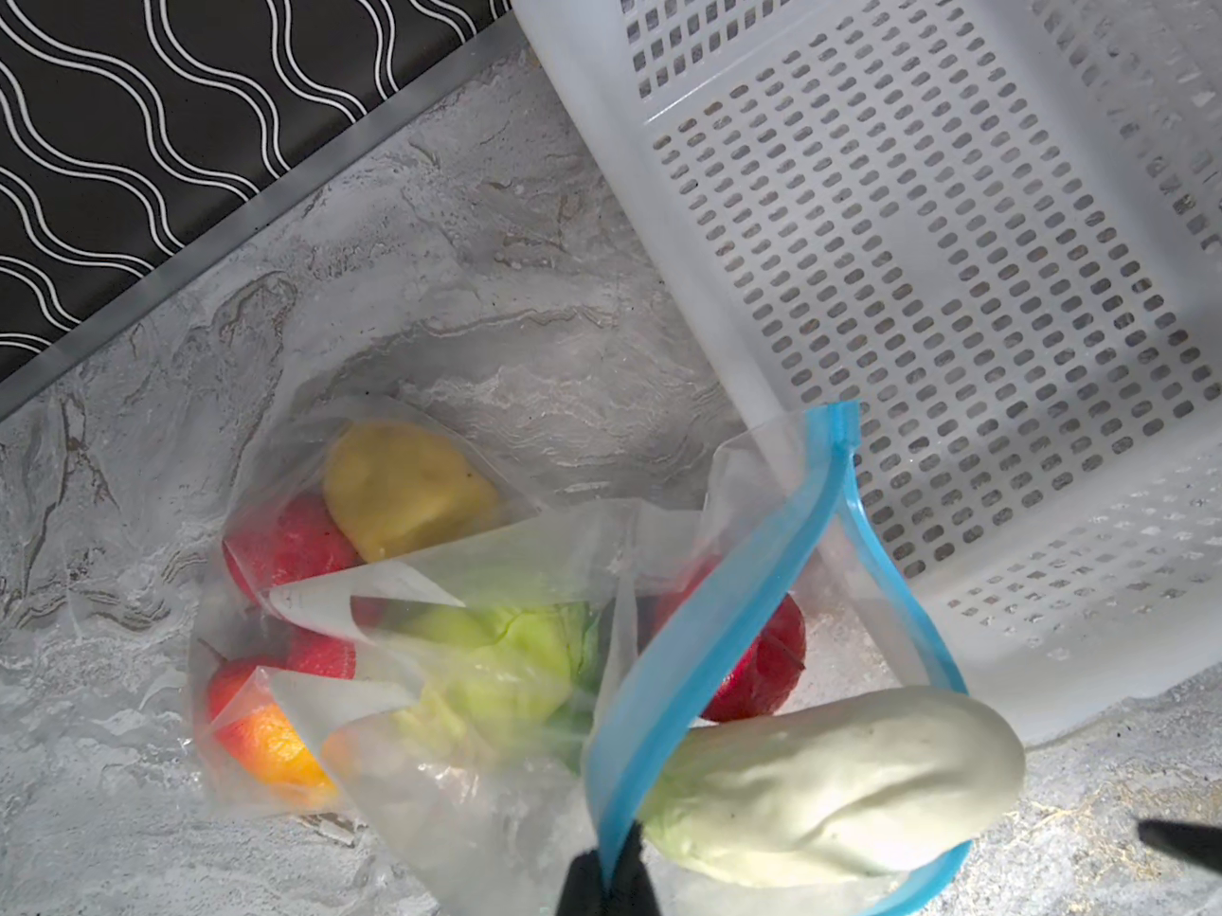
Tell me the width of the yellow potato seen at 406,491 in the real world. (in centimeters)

6.8 centimeters

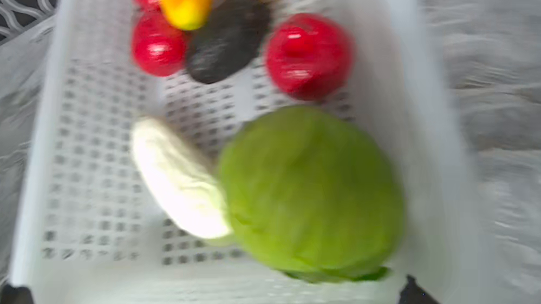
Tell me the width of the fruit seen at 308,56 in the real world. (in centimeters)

5.7 centimeters

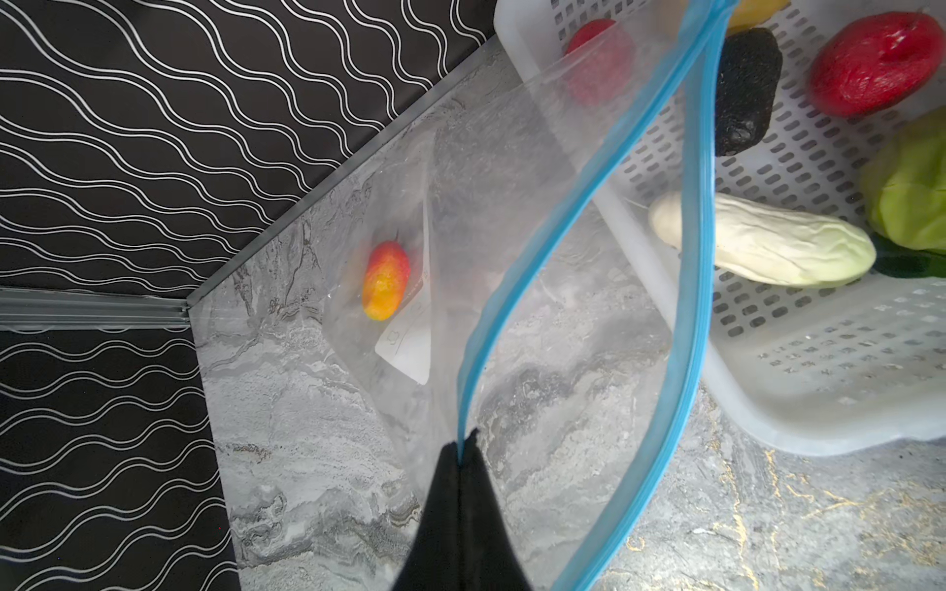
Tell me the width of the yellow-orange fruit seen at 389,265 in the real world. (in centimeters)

5.0 centimeters

